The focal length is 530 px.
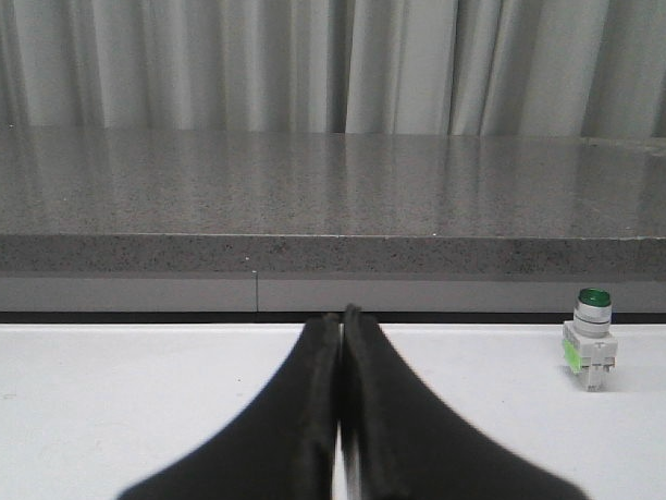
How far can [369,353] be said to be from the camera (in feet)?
0.332

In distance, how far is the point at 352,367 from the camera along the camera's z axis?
10.3 cm

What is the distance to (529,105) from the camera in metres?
1.138

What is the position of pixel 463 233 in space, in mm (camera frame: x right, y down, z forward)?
(127, -16, 520)

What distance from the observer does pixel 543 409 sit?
0.427 metres

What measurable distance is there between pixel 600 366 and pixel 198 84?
0.920 meters

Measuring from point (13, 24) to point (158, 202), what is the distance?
2.351 feet

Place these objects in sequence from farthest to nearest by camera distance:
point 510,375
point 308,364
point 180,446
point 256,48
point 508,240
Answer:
point 256,48 > point 508,240 > point 510,375 > point 180,446 > point 308,364

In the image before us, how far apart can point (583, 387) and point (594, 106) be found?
2.913ft

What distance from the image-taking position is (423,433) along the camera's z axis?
0.239ft

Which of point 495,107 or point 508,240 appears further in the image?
point 495,107

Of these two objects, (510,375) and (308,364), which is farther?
(510,375)

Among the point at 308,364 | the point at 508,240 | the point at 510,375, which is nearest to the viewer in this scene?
the point at 308,364

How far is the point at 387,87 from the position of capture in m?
1.101

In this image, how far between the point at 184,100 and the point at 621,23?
36.05 inches

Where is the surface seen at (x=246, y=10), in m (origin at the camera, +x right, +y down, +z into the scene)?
(-0.166, -0.460, 1.016)

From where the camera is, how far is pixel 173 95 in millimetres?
1087

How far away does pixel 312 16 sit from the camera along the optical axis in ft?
3.381

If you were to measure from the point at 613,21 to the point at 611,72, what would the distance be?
0.109 m

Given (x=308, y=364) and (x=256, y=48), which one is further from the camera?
(x=256, y=48)

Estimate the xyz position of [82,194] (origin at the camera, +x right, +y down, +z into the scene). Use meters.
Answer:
(-0.299, -0.066, 0.642)

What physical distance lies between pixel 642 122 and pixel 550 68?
0.795 feet

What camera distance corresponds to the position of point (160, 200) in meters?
0.620
